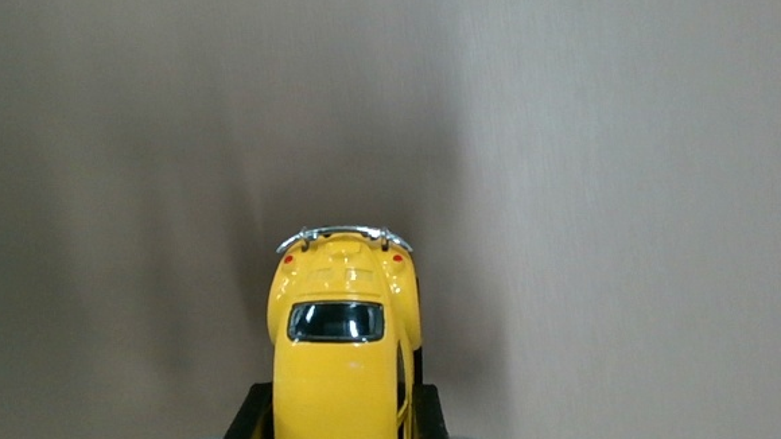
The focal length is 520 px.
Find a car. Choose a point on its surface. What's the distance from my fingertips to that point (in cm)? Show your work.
Where the fingertips would meet: at (343, 413), depth ≈ 16.4 cm
Car: at (342, 305), depth ≈ 14.3 cm
Ahead = object depth − fingertip depth = 14.3 − 16.4 = -2.1 cm
Right of the fingertips ≈ 0.1 cm
Down from the fingertips ≈ -3.8 cm
Total distance = √(ahead² + right² + down²) = √((-2.1)² + 0.1² + (-3.8)²) = 4.3 cm
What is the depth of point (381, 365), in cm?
14.0
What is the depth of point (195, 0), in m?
0.17
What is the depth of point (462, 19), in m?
0.16
